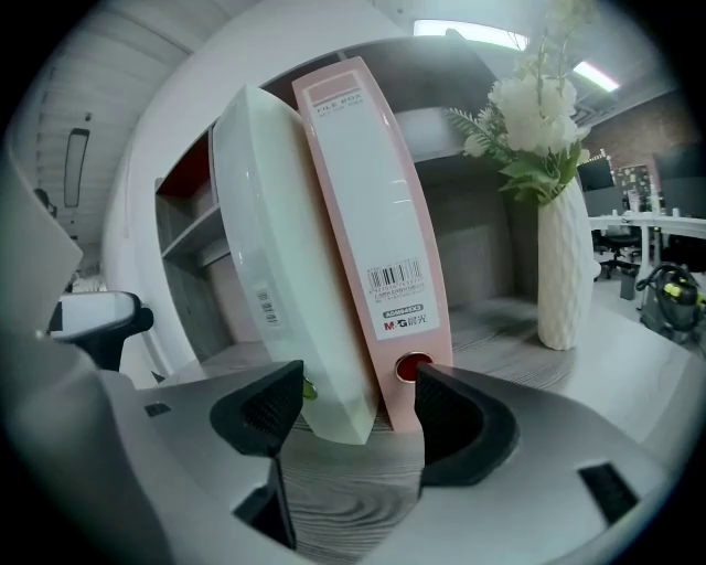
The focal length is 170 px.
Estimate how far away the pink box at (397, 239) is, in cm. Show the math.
Physical size ≈ 5.7 cm
Edges: (340, 256), (433, 229)
Size in the image = sqrt((433 - 340)^2 + (256 - 229)^2) = 97 px
Distance from the camera = focal length * physical size / size in the image = 170 * 5.7 / 97 = 10.0 cm
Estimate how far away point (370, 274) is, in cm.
10.0
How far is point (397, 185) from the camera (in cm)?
8.5
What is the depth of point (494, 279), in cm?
30.7
